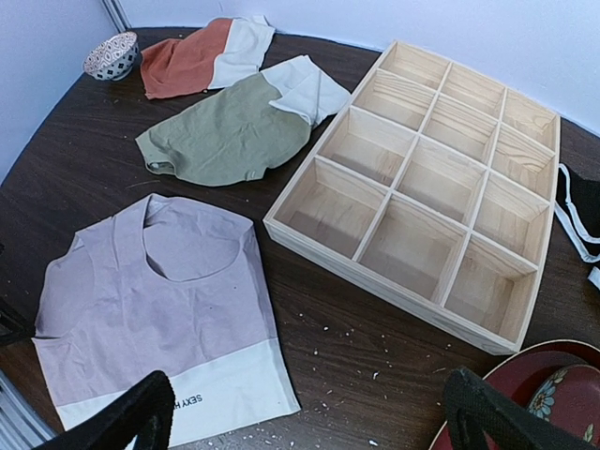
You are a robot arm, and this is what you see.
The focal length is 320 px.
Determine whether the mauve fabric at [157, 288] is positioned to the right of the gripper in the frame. No
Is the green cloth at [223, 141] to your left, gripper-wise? Yes
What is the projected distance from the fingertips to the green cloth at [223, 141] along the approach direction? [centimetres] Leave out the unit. 34.3
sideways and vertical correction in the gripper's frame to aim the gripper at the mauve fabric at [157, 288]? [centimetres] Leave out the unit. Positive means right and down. [-16.4, 10.6]
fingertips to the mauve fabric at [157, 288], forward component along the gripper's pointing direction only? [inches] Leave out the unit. 8.0
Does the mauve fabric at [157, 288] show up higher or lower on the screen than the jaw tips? Higher
